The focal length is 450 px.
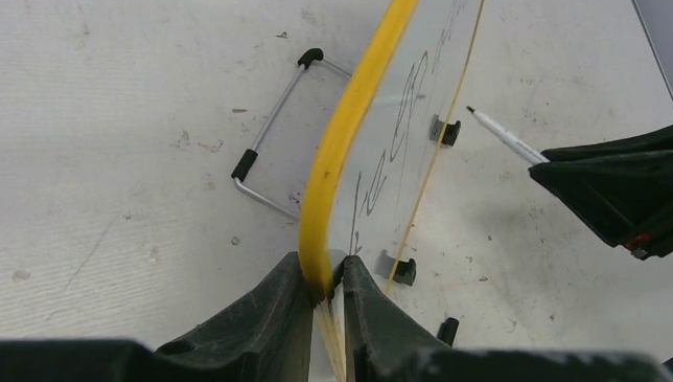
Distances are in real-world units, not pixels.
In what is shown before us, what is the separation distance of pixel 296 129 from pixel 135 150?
131 millimetres

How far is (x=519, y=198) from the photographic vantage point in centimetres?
49.7

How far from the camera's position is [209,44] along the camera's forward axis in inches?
15.17

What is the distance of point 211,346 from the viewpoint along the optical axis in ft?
0.239

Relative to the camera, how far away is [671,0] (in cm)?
78.1

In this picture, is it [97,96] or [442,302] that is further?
[442,302]

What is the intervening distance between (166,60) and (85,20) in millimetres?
63

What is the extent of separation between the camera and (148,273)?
1.016 feet

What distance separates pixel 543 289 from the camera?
0.471 metres

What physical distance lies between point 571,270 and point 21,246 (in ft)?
1.680

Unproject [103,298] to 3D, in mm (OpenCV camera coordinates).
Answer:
(-152, 71, 293)

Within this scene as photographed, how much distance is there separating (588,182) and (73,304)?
1.181ft

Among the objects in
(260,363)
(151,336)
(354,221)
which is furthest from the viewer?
(151,336)

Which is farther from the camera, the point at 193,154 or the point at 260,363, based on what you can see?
the point at 193,154

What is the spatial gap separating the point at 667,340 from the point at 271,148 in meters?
0.533

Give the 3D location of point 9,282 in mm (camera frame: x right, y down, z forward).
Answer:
(-201, 56, 274)

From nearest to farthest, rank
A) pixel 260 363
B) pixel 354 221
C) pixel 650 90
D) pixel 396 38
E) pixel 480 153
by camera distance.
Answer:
pixel 260 363
pixel 396 38
pixel 354 221
pixel 480 153
pixel 650 90

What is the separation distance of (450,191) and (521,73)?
0.711 feet

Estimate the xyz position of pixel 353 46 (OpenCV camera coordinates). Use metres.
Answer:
(0.017, -0.143, 0.456)

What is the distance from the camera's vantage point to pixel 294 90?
1.339 feet

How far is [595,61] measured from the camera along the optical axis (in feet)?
2.142

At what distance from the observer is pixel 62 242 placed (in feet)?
0.961

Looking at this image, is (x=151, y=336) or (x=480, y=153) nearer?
(x=151, y=336)
